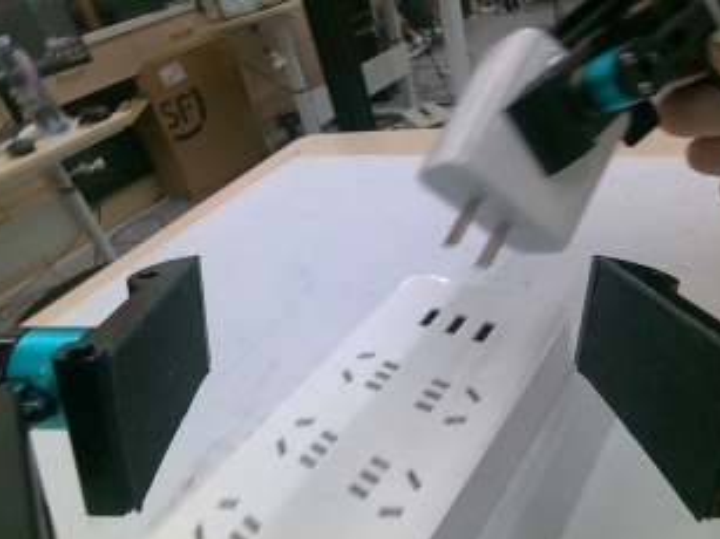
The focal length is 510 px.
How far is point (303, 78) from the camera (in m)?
2.218
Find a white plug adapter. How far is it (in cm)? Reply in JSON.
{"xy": [484, 172], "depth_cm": 13.5}
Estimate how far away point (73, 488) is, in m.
0.251
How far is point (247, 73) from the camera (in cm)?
268.9
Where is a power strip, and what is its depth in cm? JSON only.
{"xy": [367, 479], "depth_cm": 17.7}
